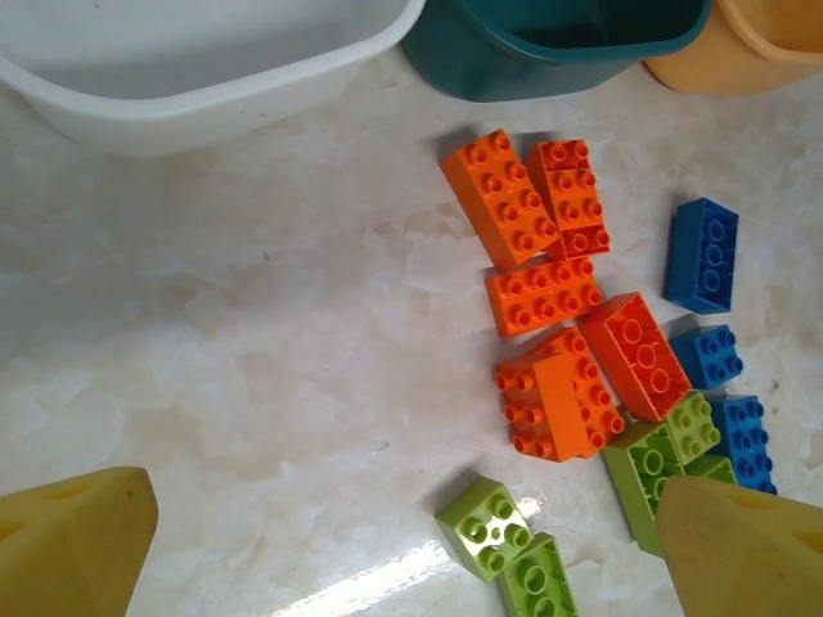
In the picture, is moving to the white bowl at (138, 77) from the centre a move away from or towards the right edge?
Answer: away from
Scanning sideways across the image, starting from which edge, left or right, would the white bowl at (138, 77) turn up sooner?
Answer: left
